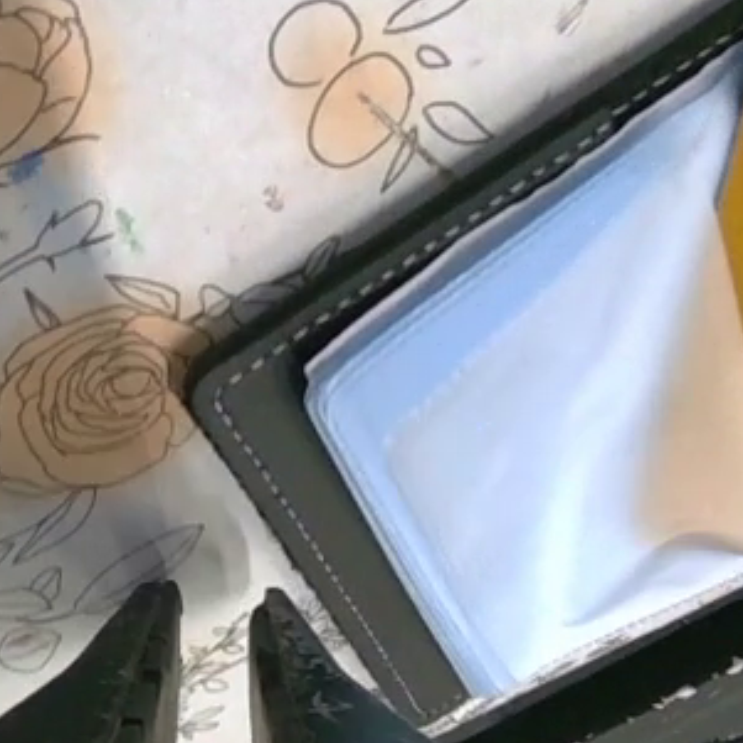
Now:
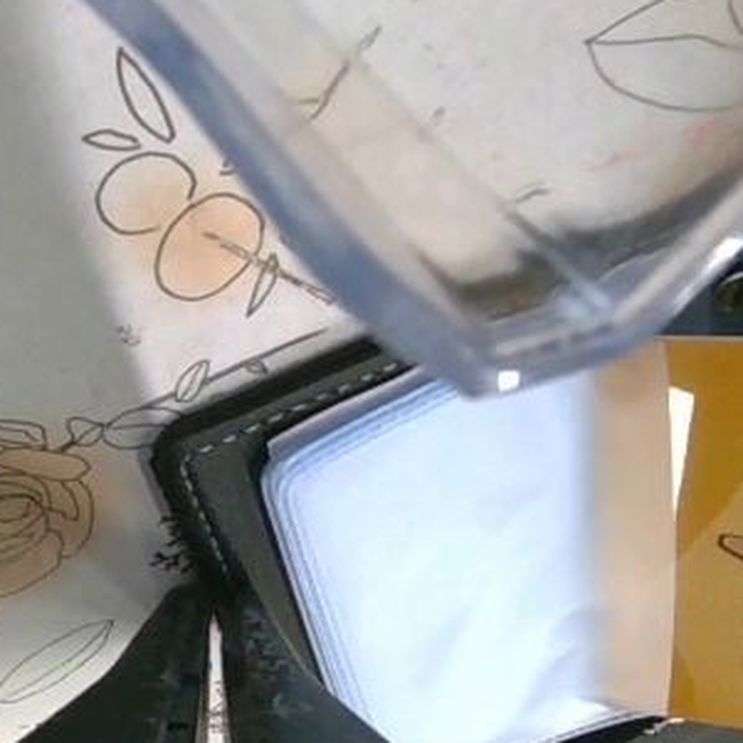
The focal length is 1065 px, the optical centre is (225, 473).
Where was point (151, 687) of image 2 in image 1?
on the gripper
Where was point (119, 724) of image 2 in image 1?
on the gripper
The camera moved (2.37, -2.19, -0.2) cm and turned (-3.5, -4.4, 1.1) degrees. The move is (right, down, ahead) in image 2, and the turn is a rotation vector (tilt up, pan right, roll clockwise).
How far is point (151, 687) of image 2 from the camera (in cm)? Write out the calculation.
In image 1: it moves with the camera, so can't triangulate
Estimated depth ≈ 10.2 cm
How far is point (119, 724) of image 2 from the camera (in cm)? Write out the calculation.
In image 1: it moves with the camera, so can't triangulate
Estimated depth ≈ 9.2 cm
